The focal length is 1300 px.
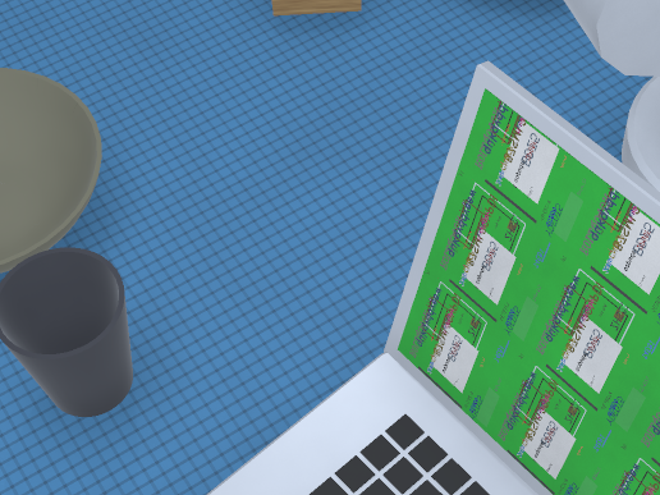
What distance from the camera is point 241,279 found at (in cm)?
81.9

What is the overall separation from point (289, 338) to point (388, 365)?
0.218 feet

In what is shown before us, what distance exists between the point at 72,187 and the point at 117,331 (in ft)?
0.556

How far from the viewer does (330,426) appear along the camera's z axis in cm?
74.4

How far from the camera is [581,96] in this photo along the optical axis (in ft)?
2.918

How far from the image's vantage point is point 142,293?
2.679ft

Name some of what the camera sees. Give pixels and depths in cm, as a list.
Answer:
- cup (64, 320): 77.2 cm

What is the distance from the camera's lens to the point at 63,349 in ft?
2.580

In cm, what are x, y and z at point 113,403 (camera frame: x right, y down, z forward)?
(-12.6, 9.1, 76.7)

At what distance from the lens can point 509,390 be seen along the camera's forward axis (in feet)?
2.292

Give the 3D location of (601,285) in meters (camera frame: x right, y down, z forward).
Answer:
(0.131, 0.019, 0.620)

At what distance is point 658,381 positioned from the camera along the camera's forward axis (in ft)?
2.019

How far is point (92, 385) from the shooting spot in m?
0.733
